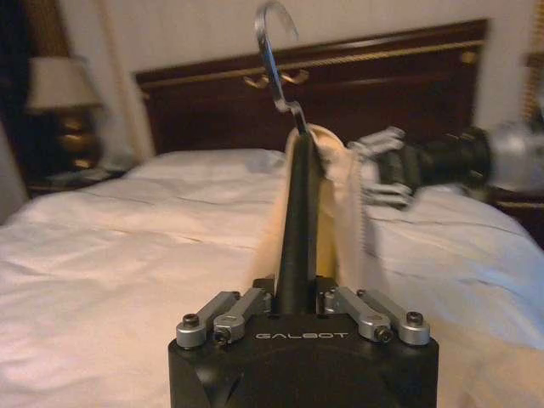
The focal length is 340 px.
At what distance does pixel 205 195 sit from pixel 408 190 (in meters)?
0.942

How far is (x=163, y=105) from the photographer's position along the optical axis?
2161 millimetres

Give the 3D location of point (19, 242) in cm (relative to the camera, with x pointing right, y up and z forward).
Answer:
(-90.8, -12.5, 118.9)

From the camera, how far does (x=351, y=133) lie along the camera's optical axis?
1.770 metres

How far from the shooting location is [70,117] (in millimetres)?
2278

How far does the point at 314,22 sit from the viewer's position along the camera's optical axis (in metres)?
1.701

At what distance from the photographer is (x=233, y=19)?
6.081 feet

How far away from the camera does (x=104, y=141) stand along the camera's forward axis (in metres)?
2.562

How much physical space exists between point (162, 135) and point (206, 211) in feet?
4.489

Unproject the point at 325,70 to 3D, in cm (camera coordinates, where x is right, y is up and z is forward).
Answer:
(26.3, 70.1, 170.2)

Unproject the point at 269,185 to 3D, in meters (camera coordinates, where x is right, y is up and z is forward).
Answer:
(-0.016, 0.081, 1.230)

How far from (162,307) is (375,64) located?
1.465m

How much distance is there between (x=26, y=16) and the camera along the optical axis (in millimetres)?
2434

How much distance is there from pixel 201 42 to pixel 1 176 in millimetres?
2466

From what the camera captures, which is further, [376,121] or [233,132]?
[233,132]

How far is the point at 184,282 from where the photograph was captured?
781mm

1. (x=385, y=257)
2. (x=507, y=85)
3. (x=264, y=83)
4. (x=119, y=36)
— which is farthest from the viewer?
(x=119, y=36)

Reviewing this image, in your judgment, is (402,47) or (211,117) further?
(211,117)

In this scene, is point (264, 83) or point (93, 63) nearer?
point (264, 83)

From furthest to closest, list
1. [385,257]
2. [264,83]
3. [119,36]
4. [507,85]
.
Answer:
[119,36], [264,83], [507,85], [385,257]

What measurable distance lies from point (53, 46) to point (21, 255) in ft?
6.684

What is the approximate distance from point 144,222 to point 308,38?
50.20 inches

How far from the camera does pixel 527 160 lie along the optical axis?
325 millimetres
